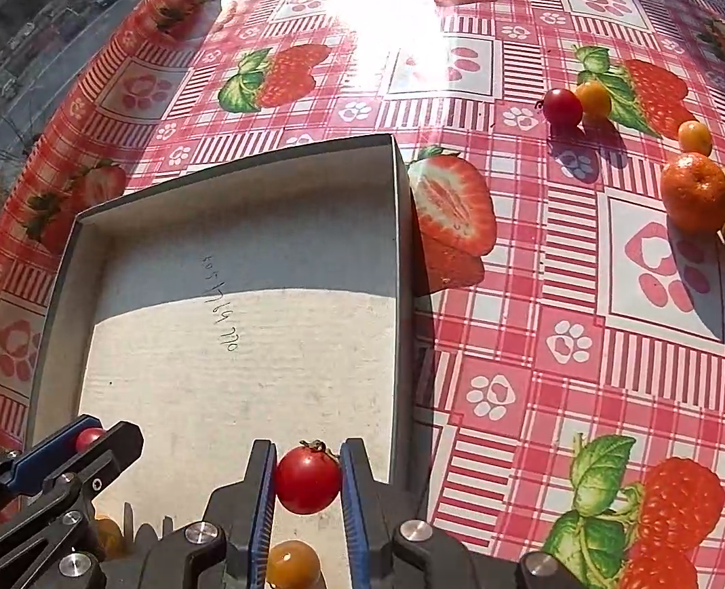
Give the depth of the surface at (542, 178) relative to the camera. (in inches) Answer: 7.4 inches.
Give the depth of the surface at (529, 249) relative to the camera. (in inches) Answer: 6.9 inches.
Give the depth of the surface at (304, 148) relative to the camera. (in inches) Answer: 7.2 inches.
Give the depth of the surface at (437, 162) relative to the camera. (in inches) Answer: 8.1 inches.
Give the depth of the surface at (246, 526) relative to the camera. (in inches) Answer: 2.9 inches.
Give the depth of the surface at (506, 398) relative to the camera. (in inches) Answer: 6.1 inches.
